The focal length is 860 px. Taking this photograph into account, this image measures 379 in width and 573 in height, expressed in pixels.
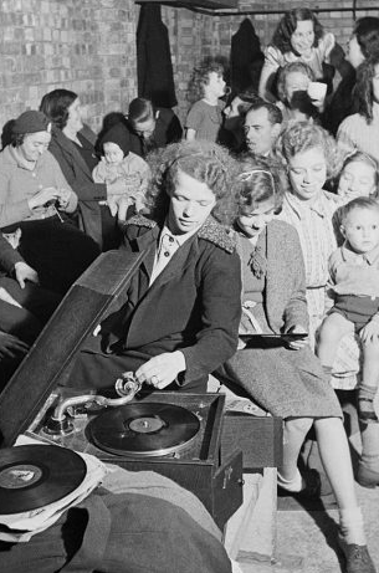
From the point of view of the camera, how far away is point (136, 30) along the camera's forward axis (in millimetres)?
8714

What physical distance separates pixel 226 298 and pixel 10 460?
1397mm

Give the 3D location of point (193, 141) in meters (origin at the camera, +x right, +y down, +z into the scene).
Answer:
(0.02, -0.62, 3.66)

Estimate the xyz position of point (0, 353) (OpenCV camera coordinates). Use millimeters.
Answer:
(-913, 324, 4170)

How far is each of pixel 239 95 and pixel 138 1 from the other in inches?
99.6

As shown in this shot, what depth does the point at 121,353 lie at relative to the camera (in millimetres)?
3423

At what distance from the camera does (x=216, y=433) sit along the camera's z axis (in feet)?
8.22

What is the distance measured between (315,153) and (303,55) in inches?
89.3

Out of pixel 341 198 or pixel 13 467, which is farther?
pixel 341 198

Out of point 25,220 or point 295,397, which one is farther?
point 25,220

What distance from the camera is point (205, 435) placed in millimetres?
2515

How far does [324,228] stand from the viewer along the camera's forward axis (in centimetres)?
413

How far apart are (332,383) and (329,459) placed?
0.63 metres

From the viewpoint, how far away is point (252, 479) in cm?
325

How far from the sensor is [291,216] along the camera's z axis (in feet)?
13.4

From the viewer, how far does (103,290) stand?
7.32 ft

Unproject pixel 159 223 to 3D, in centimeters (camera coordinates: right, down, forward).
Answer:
(-12, -26, 354)

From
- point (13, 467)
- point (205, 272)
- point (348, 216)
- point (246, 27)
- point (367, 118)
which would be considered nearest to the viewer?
point (13, 467)

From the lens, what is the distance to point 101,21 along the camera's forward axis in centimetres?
782

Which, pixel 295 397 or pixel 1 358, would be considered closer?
pixel 295 397

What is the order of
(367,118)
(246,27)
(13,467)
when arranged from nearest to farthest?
(13,467)
(367,118)
(246,27)

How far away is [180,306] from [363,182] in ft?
5.00

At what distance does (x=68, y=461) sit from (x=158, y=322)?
4.40 ft
